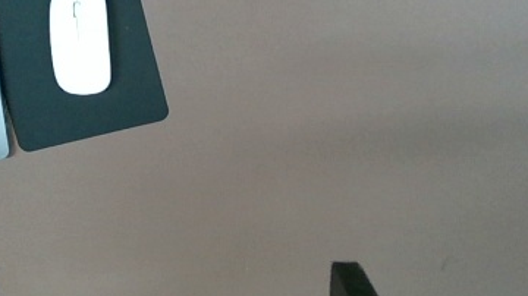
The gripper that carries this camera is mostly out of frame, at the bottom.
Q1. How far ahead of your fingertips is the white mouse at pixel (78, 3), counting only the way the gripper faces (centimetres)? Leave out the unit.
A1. 40.8

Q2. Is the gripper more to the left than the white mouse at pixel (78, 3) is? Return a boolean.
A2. False

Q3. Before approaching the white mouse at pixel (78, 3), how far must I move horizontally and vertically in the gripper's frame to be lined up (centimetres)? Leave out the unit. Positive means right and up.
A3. -10.9, 9.9

